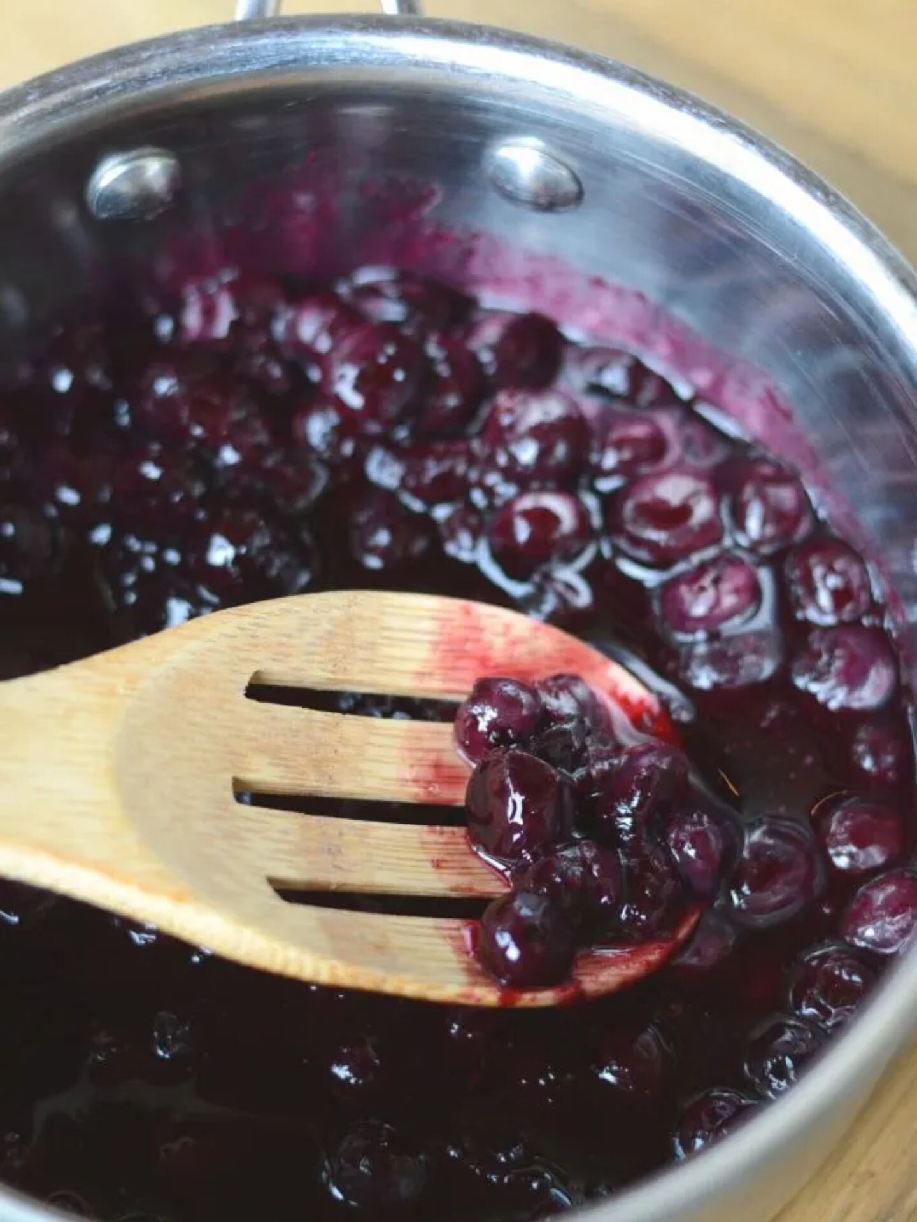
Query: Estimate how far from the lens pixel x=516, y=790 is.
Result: 22.5 cm
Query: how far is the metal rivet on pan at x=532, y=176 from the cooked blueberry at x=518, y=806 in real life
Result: 7.7 cm
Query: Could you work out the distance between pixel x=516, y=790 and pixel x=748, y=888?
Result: 3.2 cm
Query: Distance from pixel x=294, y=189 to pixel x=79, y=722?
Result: 7.4 cm
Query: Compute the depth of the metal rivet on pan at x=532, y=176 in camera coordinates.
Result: 24.9 cm
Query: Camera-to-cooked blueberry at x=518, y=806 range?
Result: 22.5 cm
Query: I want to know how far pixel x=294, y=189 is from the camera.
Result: 25.7 cm
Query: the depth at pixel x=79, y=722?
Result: 22.8 cm
